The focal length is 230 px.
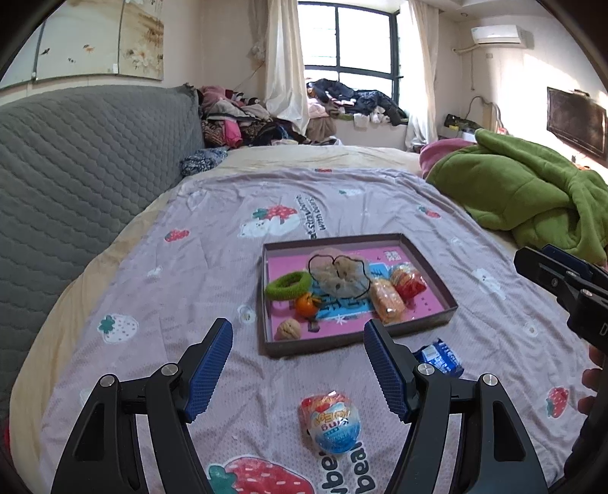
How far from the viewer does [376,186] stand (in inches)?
30.40

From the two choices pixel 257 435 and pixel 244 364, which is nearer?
pixel 257 435

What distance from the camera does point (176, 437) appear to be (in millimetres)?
45

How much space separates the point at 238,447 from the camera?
18.5cm

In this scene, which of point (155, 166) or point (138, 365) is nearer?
point (138, 365)

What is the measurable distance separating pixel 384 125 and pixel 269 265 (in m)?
2.83

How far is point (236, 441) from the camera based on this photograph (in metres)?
0.19

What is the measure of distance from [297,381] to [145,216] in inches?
27.50

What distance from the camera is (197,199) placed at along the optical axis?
70.3 centimetres

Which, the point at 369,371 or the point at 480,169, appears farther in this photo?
the point at 480,169

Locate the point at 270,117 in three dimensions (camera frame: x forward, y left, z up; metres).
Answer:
(1.864, 0.275, 1.316)

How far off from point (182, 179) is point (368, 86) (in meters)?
3.03

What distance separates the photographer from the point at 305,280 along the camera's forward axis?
35.1cm

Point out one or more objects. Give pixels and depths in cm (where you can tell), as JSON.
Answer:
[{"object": "green hair ring", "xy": [288, 285]}, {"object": "blue snack packet", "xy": [439, 356], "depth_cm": 24.5}, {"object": "blue-and-red egg-shaped sweet", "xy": [330, 422], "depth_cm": 18.2}, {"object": "shallow brown box", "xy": [431, 266]}, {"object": "walnut", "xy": [288, 329], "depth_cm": 29.9}, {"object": "red snack", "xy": [409, 281], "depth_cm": 33.9}]

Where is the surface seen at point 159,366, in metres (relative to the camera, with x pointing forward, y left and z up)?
(0.259, 0.195, -0.147)

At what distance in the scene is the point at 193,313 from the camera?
13.38 inches

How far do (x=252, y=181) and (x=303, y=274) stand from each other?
0.59 meters

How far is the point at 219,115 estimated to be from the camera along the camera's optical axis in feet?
4.97
